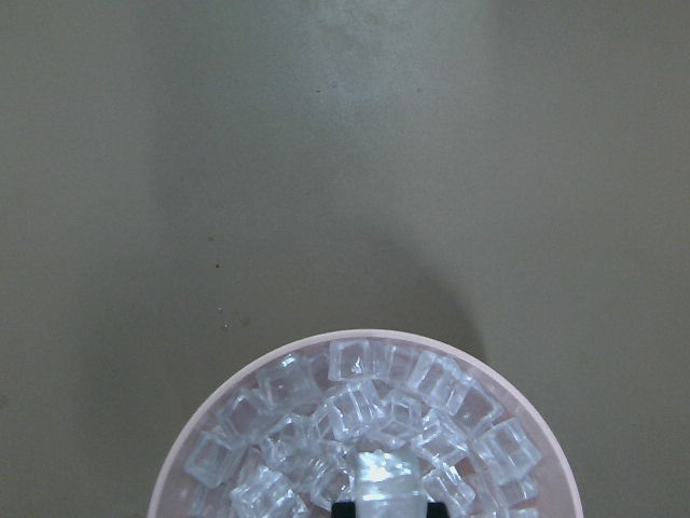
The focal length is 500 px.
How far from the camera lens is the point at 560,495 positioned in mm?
232

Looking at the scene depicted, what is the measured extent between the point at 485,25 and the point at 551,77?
55mm

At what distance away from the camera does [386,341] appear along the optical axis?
23.3cm

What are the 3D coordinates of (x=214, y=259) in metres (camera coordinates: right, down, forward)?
(-0.084, 0.001, 0.318)

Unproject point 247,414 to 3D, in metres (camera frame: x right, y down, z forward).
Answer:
(-0.048, 0.077, 0.244)

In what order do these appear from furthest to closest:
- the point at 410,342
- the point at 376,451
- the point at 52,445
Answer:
the point at 52,445 > the point at 376,451 > the point at 410,342

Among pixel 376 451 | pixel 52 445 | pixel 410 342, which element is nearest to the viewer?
pixel 410 342

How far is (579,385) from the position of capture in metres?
0.321

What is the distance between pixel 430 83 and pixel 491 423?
0.688ft

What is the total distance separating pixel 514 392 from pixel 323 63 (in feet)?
0.749

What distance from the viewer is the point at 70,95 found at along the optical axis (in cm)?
31.8

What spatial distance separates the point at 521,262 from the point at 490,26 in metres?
0.155

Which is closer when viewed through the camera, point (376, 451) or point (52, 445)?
point (376, 451)

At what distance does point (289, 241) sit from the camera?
319mm

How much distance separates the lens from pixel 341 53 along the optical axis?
0.322 metres

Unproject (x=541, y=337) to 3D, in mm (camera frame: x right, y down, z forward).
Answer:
(126, 51, 322)

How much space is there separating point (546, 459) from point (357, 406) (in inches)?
3.66

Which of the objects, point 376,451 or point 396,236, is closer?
point 376,451

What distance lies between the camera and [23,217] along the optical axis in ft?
1.036

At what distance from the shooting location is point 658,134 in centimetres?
32.5

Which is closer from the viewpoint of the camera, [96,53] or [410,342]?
[410,342]

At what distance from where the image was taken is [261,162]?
32.0 centimetres

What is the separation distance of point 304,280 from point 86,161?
158 mm
